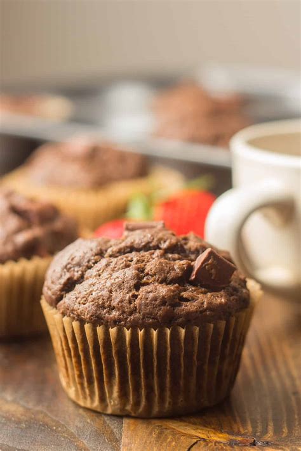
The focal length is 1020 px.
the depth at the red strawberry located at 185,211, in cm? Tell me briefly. Approximately 46.3 cm.
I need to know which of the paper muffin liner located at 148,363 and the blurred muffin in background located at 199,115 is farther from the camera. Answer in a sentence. My answer is the blurred muffin in background.
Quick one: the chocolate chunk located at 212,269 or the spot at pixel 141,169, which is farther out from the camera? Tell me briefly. Looks like the spot at pixel 141,169.
